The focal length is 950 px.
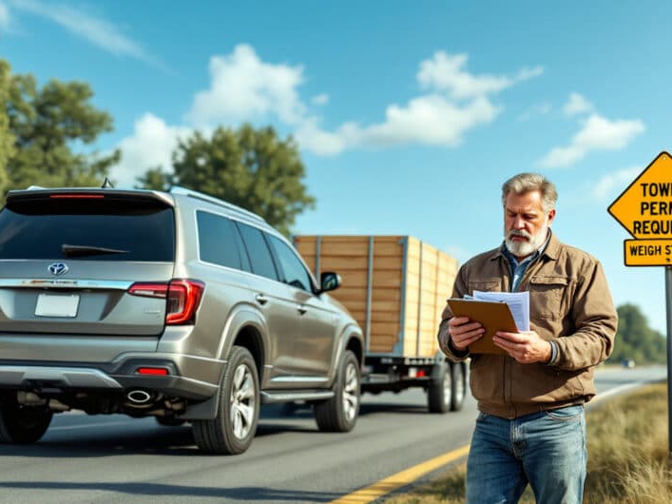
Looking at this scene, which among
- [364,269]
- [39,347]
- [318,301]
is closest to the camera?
[39,347]

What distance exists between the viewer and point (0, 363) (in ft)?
24.0

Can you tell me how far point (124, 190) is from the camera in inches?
300

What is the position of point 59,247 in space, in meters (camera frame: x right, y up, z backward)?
(-2.19, 0.03, -7.53)

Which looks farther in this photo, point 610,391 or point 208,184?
point 208,184

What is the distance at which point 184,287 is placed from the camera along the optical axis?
23.8ft

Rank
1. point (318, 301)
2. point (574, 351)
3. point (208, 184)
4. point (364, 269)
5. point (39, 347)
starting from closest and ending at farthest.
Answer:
1. point (574, 351)
2. point (39, 347)
3. point (318, 301)
4. point (364, 269)
5. point (208, 184)

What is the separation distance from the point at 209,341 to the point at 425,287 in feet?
25.9

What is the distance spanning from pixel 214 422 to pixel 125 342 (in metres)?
1.18

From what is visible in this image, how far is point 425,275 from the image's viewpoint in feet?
49.3

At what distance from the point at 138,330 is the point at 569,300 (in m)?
4.32

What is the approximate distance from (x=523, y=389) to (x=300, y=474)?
425 centimetres

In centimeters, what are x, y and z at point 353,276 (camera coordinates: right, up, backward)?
(26, -37, -1432)

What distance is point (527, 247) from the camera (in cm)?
364

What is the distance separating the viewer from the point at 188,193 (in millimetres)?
8027

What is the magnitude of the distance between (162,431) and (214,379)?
3403 mm

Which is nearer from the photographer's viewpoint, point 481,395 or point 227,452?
point 481,395

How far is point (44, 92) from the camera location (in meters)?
54.2

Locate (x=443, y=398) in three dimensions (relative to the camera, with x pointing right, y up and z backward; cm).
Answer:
(173, -236, -1518)

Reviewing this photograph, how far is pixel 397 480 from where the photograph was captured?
24.2 ft

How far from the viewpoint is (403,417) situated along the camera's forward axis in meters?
14.2

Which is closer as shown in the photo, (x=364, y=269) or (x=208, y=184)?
(x=364, y=269)

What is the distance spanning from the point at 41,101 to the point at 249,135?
1237cm
